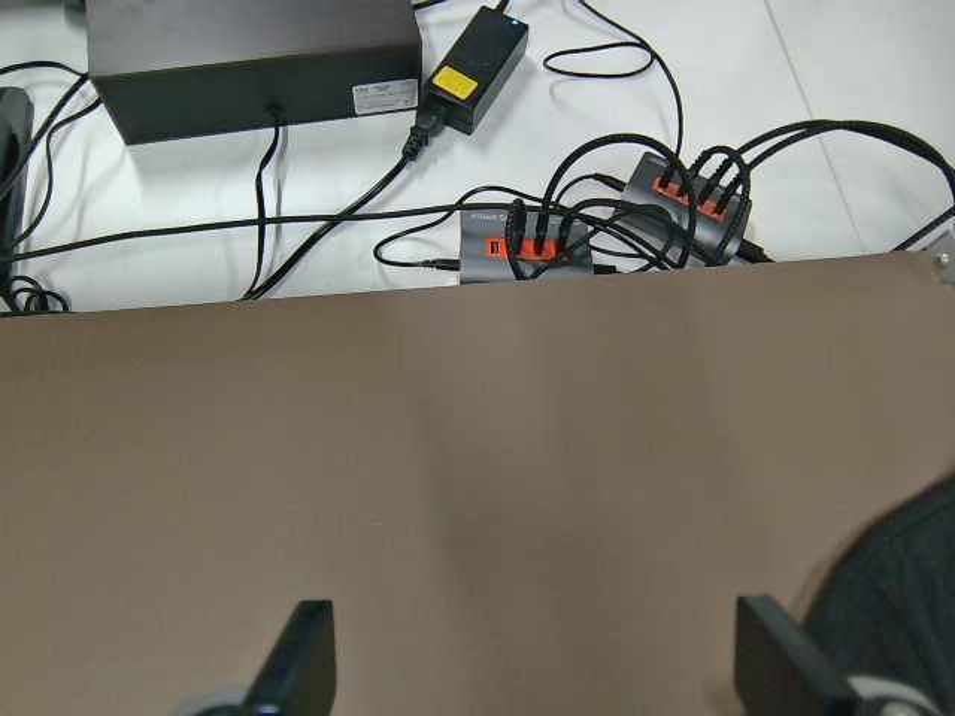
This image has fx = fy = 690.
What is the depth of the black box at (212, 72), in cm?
43.7
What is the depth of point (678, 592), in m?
0.345
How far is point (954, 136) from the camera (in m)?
0.587
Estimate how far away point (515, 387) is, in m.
0.381
